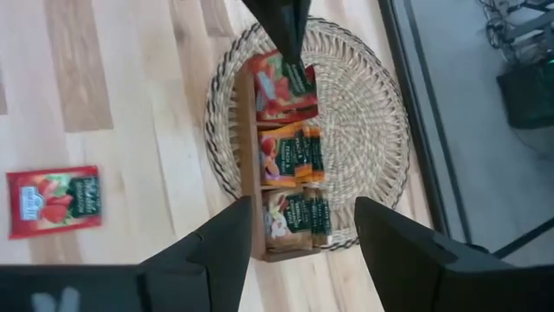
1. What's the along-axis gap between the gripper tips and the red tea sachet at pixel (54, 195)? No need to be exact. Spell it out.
six inches
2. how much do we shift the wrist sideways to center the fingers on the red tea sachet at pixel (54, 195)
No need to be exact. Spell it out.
left by nine inches
